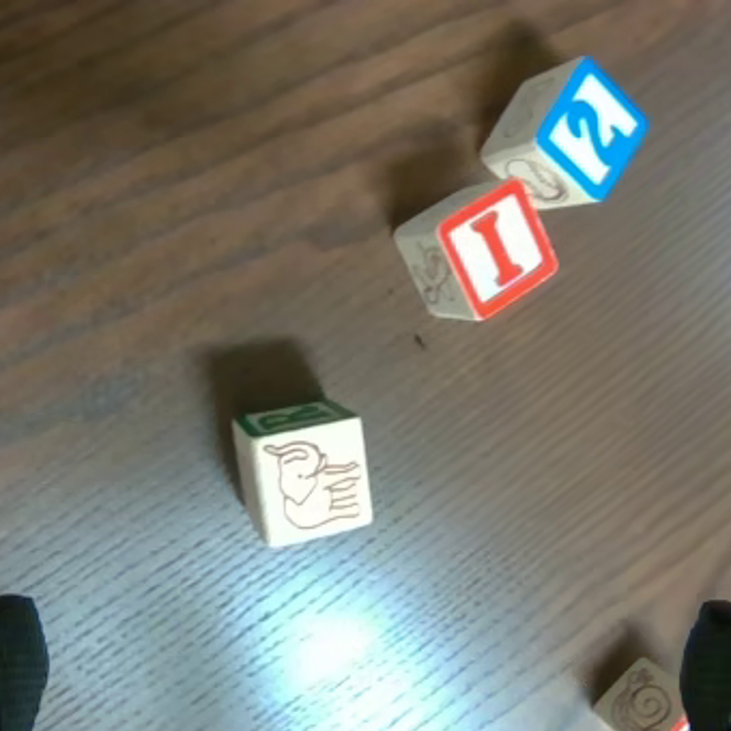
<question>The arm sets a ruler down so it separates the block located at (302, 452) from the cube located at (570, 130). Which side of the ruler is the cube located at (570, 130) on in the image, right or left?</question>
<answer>Right.</answer>
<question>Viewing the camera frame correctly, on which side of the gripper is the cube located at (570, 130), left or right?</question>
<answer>Right.</answer>
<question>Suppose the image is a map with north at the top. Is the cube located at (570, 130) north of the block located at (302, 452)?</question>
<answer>Yes.</answer>
